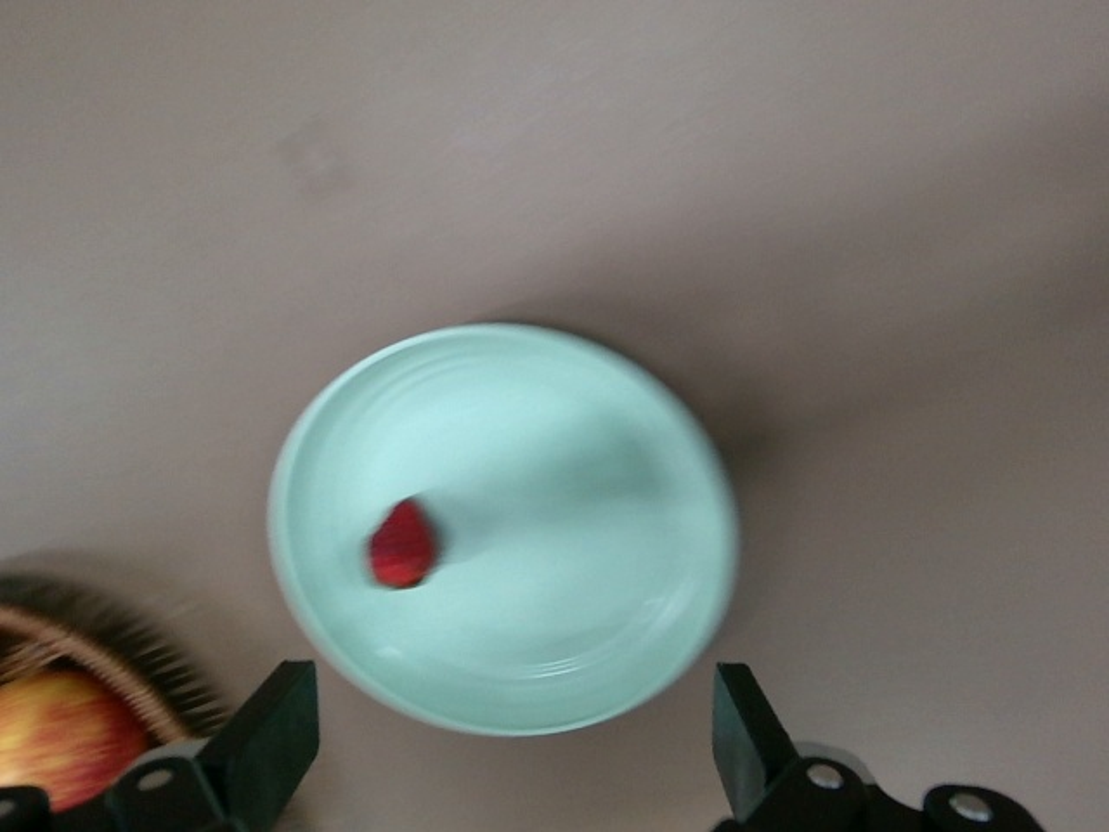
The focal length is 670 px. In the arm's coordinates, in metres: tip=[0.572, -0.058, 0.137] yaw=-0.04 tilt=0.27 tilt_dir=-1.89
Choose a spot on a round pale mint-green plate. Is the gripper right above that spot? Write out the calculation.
Round pale mint-green plate: at (572, 501)
Going straight down, the gripper lands at: (558, 458)
Gap right in the picture: about 0.006 m
Gap up in the picture: about -0.021 m
Picture right, in the arm's axes = (cos(yaw), sin(yaw)) = (cos(-0.04), sin(-0.04)) = (0.999, -0.040)
Picture up, in the arm's axes = (-sin(yaw), cos(yaw)) = (0.040, 0.999)
Move = gap right * picture right + gap up * picture up = 0.006 * (0.999, -0.040) + (-0.021) * (0.040, 0.999) = (0.005, -0.021) m
Target = tip + move = (0.572, -0.058) + (0.005, -0.021) = (0.577, -0.079) m
Length of the move = sqrt(0.005^2 + (-0.021)^2) = 0.022 m
Lined up (within 0.02 m)? 0.022 >= 0.02, so no
